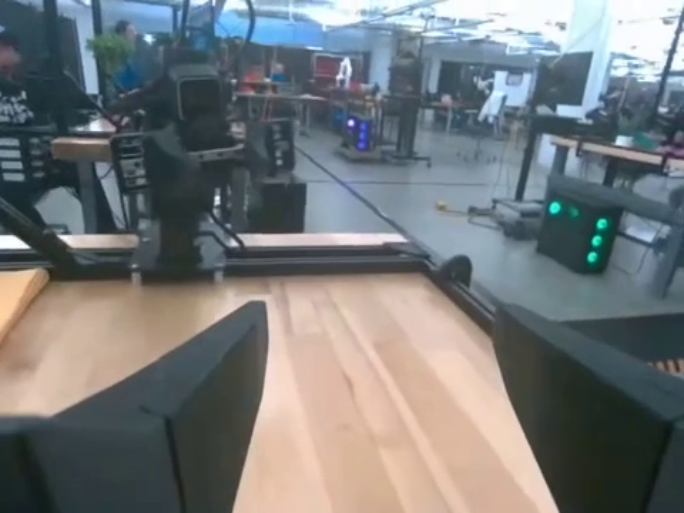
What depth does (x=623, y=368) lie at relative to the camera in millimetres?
74

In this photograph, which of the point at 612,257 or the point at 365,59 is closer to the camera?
the point at 612,257

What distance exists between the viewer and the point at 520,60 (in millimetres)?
4942

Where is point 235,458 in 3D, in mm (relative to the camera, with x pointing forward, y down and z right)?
(93, 41, -22)

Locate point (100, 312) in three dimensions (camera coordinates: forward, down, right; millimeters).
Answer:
(516, 64, -277)

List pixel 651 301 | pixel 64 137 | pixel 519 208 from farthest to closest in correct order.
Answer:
pixel 519 208
pixel 651 301
pixel 64 137

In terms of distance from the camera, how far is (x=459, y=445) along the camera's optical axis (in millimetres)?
381

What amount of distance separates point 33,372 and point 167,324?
13.7 centimetres

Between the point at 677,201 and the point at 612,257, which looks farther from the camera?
the point at 612,257

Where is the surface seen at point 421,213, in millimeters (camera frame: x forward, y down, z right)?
(4387, -414, 746)

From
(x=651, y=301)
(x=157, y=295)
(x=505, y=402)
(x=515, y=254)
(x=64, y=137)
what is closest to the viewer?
(x=505, y=402)

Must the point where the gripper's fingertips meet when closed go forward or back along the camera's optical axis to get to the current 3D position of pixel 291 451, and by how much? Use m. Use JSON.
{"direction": "forward", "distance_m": 0.248}

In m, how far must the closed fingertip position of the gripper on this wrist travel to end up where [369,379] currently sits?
0.360

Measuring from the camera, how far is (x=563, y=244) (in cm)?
343.4

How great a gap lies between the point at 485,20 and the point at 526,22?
0.422 meters

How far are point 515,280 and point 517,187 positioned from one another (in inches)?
67.64

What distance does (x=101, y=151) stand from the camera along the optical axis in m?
1.619

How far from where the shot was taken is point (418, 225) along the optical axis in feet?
13.267

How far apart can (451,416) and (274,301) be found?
269mm

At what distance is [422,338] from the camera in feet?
1.766

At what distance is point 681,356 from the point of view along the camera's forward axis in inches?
90.09

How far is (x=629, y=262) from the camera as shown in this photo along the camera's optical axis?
351.4 cm

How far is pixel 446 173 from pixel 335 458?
5.269 metres

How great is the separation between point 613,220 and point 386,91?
2927 mm

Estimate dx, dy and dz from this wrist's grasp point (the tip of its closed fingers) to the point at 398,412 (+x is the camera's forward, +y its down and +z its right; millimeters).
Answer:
(301, 121, 42)

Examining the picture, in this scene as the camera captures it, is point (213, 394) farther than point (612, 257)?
No

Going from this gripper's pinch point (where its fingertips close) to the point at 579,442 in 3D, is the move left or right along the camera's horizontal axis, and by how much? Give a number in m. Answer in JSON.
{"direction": "right", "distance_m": 0.030}
